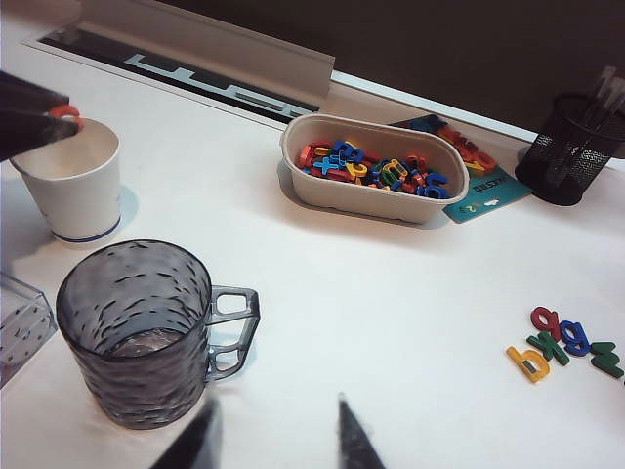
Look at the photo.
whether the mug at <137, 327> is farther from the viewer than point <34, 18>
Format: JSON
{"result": false}
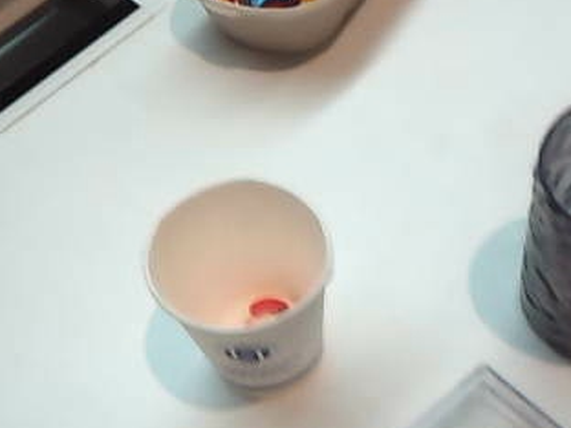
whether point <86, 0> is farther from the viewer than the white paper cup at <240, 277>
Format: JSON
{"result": true}
